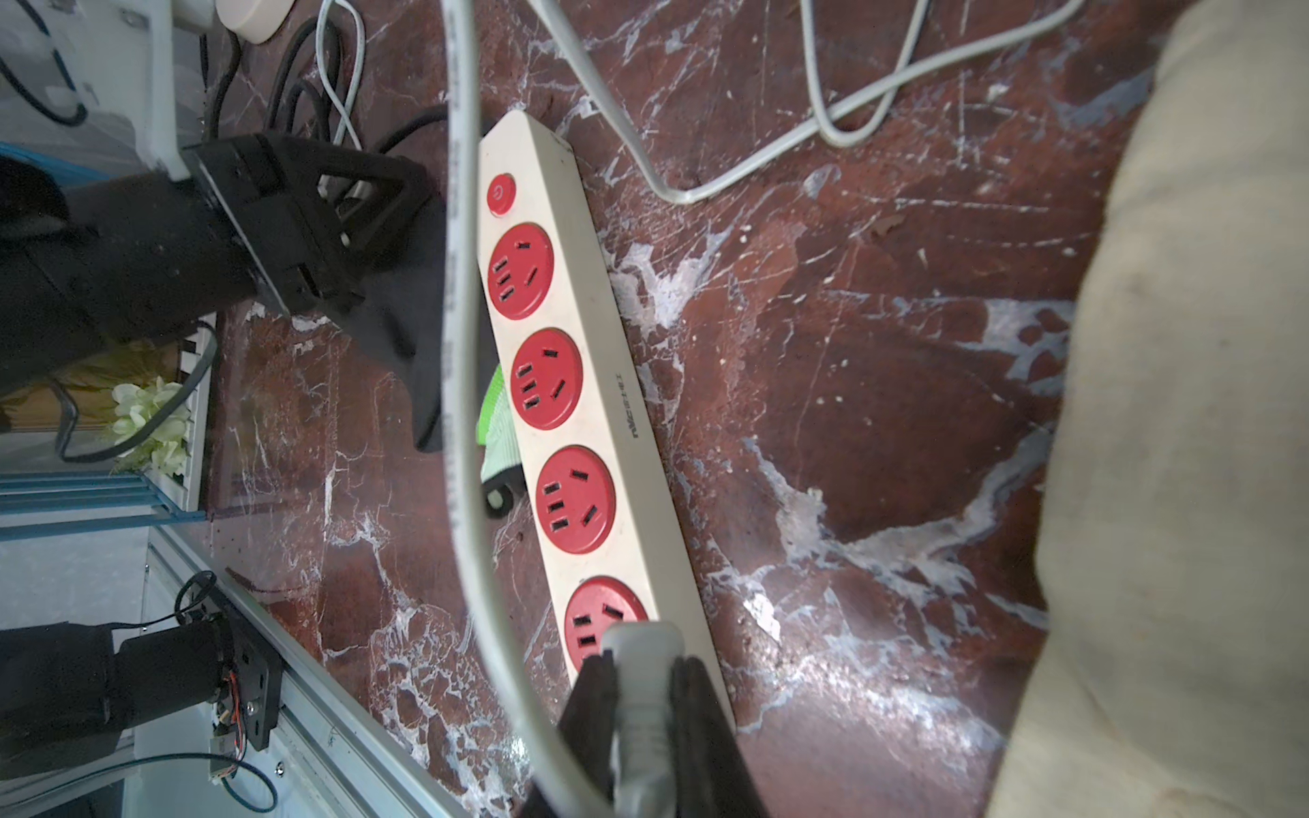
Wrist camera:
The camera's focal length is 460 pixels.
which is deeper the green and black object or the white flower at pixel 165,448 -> The white flower
